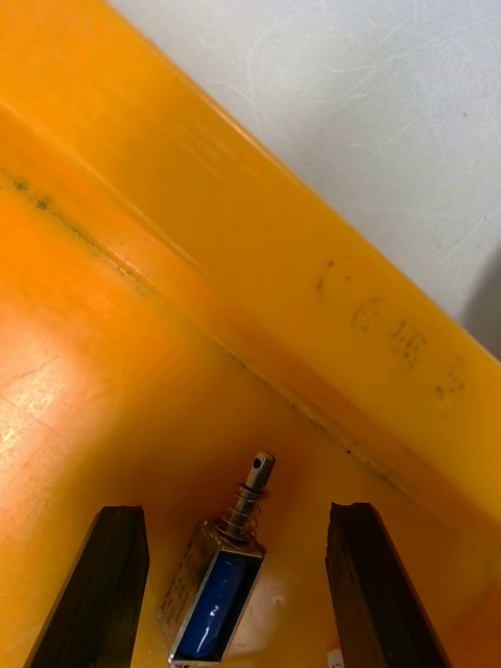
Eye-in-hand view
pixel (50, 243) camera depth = 10.3 cm
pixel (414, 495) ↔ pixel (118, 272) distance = 10.6 cm
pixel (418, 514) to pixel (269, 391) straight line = 6.0 cm
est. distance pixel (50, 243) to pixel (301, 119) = 7.5 cm
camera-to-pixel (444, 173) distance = 12.1 cm
